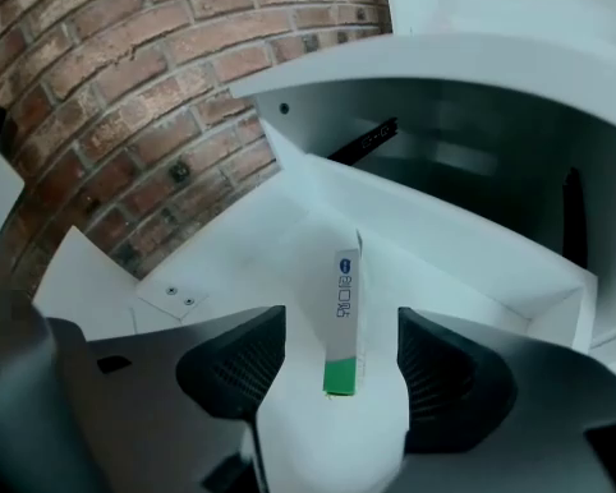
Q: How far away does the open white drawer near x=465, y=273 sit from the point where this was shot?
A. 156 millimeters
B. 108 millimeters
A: A
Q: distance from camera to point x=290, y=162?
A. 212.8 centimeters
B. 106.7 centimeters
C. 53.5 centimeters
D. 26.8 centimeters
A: D
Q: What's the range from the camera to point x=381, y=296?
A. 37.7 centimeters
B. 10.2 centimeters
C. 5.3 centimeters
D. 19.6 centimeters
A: D
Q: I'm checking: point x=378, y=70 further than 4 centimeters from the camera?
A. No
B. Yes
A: B
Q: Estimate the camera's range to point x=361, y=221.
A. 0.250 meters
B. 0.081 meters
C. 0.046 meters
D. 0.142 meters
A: A
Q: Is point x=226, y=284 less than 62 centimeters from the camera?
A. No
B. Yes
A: B
